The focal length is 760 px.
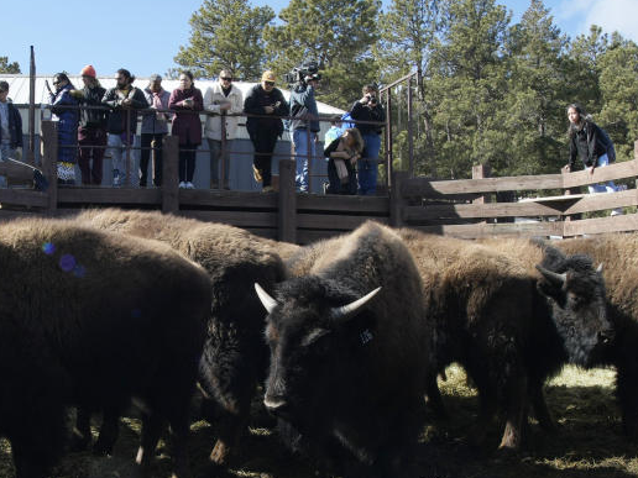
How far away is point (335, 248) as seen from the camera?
22.6 feet

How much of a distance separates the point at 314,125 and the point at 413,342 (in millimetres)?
8826

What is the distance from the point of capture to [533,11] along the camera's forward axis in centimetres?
5439

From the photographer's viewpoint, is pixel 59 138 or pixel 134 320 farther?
pixel 59 138

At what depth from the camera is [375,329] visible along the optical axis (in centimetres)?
560

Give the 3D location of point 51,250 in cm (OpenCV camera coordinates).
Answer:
(-194, 8, 547)

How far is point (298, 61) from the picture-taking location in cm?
5013

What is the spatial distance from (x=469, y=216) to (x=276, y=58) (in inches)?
1684

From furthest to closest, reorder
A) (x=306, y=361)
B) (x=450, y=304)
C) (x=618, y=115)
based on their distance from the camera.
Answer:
(x=618, y=115) > (x=450, y=304) > (x=306, y=361)

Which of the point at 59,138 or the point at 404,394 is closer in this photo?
the point at 404,394

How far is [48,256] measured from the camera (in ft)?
17.8

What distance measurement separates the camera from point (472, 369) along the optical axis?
7.37 m

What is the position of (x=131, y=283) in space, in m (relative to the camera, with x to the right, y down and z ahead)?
(-1.38, 0.33, 5.58)

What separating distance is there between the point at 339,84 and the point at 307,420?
46.2m

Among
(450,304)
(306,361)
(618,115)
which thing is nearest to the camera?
(306,361)

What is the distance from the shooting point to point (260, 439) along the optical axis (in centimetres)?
732

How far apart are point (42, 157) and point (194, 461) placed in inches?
207

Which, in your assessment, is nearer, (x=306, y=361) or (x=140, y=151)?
(x=306, y=361)

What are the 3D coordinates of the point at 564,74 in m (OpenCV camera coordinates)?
(16.15, -10.82, 51.01)

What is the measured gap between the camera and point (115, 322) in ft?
17.9

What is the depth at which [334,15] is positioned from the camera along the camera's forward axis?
2020 inches

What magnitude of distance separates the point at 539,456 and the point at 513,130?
38.8m

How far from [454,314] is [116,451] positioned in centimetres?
336
